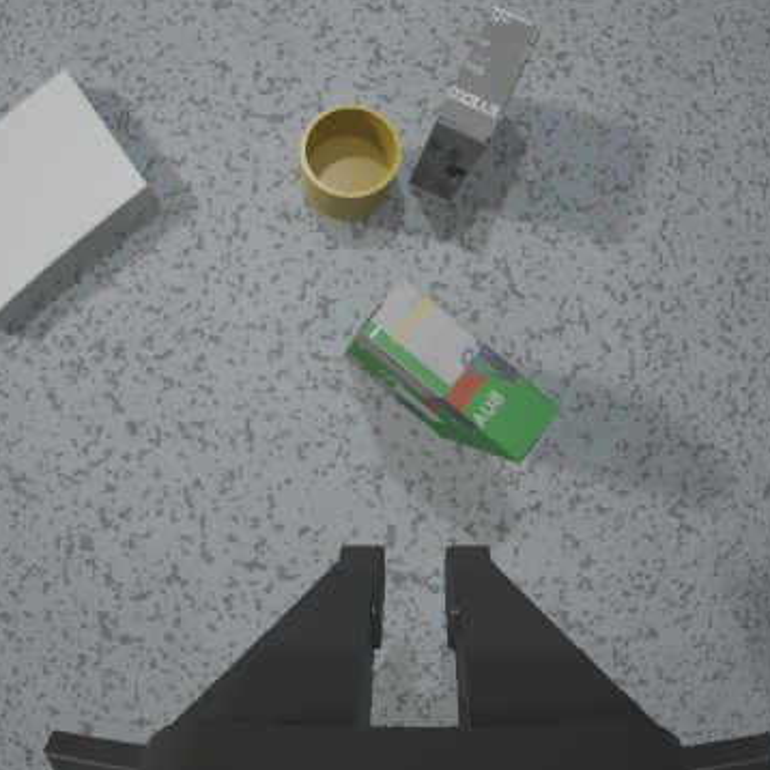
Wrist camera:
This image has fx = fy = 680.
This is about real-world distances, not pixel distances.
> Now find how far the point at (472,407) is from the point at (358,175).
Around 18.9 cm.
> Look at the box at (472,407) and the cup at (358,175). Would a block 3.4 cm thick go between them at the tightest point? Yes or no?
Yes.
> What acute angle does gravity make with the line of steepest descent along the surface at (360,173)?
Around 90 deg.
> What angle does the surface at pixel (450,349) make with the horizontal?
Around 0 deg.
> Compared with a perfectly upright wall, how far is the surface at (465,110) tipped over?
Around 90 deg.
